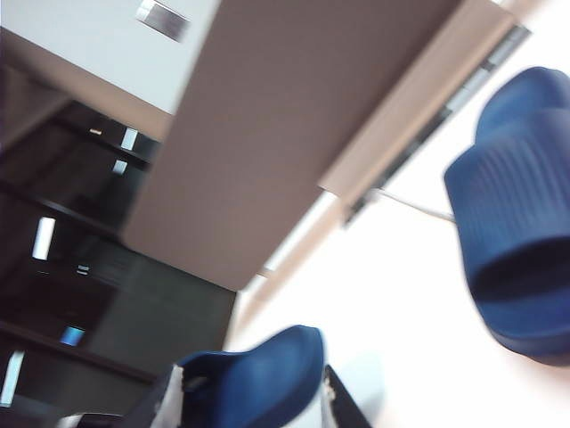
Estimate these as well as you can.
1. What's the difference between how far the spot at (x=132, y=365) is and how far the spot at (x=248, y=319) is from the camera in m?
2.14 metres more distance.
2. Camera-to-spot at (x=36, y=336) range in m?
Looks like 2.90 metres.
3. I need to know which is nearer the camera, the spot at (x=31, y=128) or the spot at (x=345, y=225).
Should be the spot at (x=345, y=225).
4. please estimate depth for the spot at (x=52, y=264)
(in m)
3.37 metres or so.
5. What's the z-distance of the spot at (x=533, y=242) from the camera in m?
It's roughly 0.24 metres from the lens.
